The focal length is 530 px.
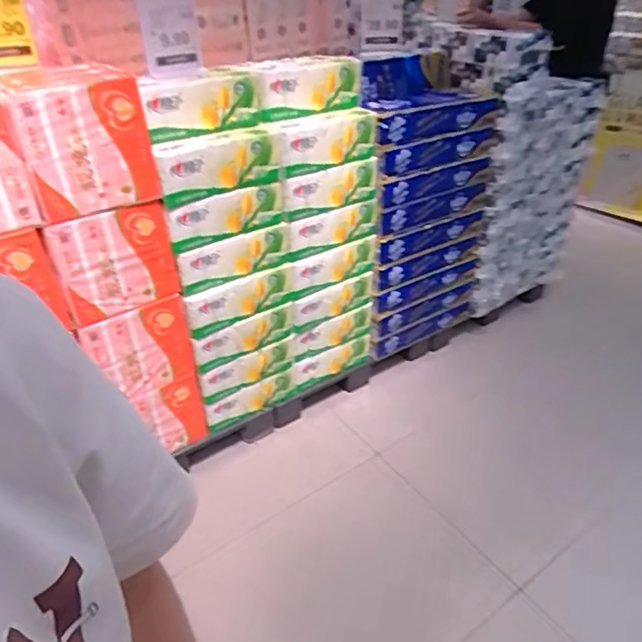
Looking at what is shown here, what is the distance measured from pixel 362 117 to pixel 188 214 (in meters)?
0.634

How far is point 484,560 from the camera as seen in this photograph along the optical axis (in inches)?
65.02

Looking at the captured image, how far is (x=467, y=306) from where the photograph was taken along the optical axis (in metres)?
2.345

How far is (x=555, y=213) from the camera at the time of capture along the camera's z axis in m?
2.523

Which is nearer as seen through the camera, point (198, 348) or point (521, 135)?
point (198, 348)

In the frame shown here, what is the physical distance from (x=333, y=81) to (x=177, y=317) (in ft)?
2.895

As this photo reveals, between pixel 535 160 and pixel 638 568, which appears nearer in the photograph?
pixel 638 568

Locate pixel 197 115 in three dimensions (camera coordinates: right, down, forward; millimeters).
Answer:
(-337, -560, 1432)

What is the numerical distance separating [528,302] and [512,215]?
2.458 ft

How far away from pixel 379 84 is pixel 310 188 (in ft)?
2.177

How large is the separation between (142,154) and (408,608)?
4.927 ft

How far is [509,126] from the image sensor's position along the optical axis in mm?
2069

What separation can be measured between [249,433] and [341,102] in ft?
3.927

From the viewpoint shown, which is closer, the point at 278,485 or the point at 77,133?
the point at 77,133

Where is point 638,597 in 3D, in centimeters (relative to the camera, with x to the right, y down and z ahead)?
(97.1, 84.4, 162.7)

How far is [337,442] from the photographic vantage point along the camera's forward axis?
6.496 feet

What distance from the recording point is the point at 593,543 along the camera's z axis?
5.632ft

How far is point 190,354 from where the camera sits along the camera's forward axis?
165.0 centimetres

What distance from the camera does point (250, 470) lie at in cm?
193.8

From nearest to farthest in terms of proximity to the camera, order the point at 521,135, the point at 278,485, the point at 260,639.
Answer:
1. the point at 260,639
2. the point at 278,485
3. the point at 521,135

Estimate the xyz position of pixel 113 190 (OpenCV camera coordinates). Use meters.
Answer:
(-0.510, -0.321, 1.286)

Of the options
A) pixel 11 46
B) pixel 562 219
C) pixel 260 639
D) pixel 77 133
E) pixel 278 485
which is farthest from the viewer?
pixel 562 219

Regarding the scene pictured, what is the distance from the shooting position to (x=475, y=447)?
2048mm
